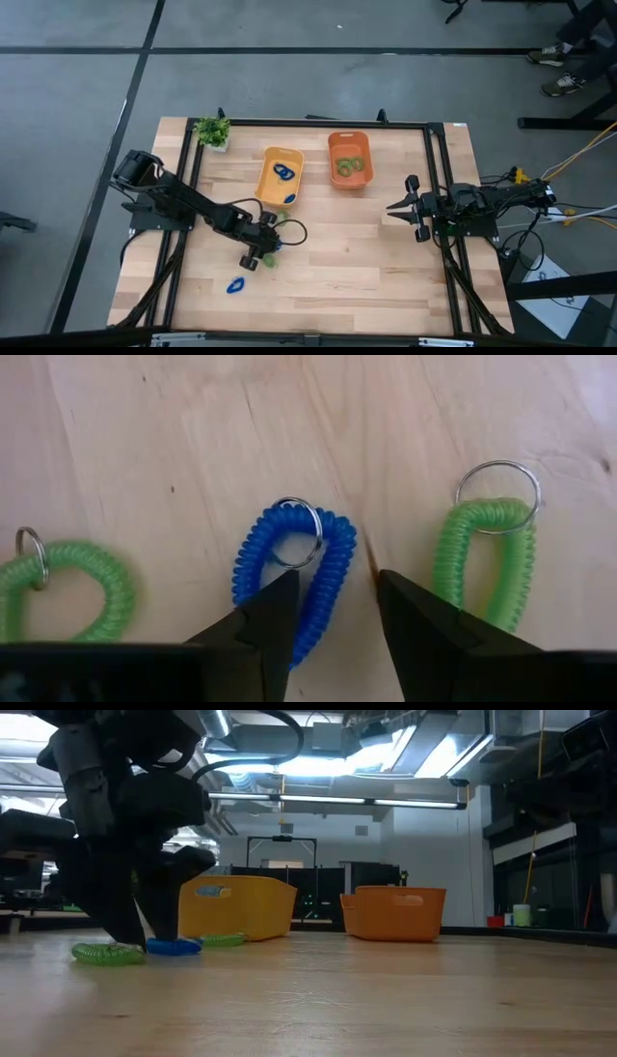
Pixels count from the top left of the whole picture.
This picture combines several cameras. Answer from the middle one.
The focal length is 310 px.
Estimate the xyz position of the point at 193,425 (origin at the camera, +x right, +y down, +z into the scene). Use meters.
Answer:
(-0.045, -0.041, 0.120)

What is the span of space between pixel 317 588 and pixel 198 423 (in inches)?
3.07

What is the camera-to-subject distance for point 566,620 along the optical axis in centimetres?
10.8

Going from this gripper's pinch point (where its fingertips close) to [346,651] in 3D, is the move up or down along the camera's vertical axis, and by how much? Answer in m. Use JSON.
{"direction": "down", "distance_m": 0.023}

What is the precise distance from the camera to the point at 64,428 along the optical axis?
0.13 metres

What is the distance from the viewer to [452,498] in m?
0.11

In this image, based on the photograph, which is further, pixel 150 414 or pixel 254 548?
pixel 150 414

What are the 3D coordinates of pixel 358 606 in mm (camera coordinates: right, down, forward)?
(16, 26, 109)

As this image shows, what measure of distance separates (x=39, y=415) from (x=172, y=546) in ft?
0.26

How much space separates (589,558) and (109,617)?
0.18m

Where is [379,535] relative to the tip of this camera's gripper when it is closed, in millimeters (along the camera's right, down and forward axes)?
(15, -18, 5)

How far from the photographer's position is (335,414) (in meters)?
0.12

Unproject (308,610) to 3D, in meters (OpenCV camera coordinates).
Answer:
(-0.001, 0.026, 0.101)

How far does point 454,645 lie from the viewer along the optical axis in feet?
0.20

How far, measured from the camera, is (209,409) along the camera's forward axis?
12.1cm

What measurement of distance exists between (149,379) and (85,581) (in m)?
0.08

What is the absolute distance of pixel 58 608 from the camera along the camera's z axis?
12.1cm

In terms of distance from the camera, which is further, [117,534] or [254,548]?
[117,534]

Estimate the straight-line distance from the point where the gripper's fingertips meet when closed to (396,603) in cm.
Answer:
2.4

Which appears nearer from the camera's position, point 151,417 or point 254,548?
point 254,548

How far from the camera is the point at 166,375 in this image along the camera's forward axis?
0.12m

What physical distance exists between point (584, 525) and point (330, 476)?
0.304 feet

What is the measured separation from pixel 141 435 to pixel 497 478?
0.449 ft

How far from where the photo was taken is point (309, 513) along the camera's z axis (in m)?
0.10

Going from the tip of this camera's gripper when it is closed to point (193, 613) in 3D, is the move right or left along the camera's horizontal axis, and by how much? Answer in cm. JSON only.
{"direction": "left", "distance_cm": 5.5}
